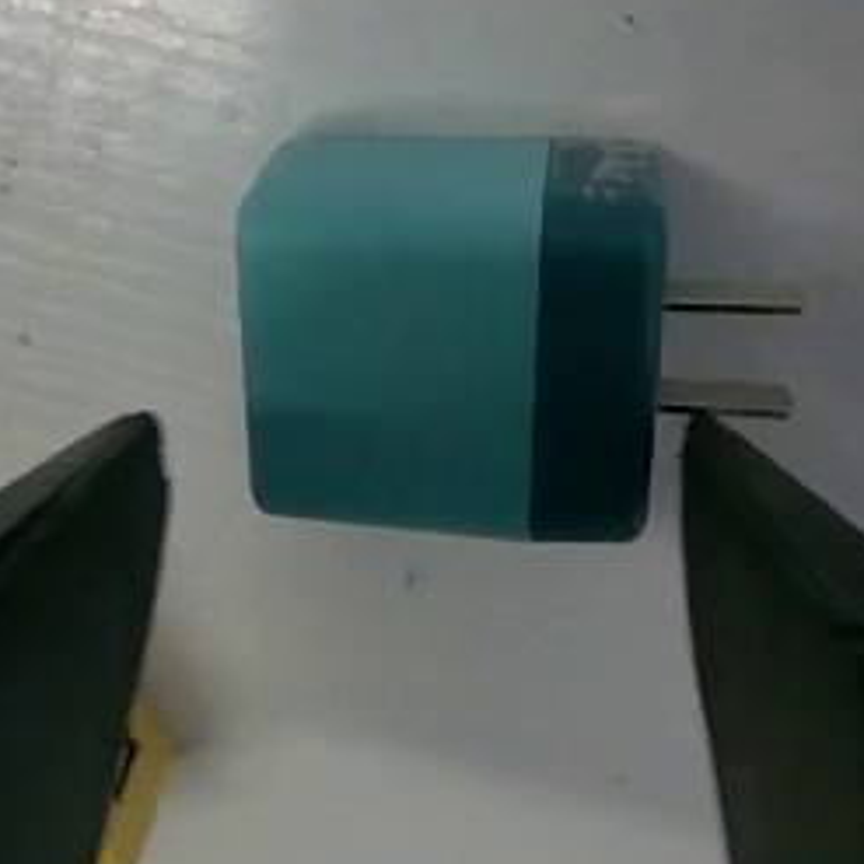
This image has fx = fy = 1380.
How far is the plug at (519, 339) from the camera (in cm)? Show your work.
True size ~ 4.4 cm
Opposite edges: (519, 138), (519, 536)
Size in the image = 536 - 138 = 398 px
Depth = focal length * true size / size in the image = 1380 * 4.4 / 398 = 15.3 cm
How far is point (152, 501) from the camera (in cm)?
14.2
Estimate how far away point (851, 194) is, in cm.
16.0
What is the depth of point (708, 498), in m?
0.13
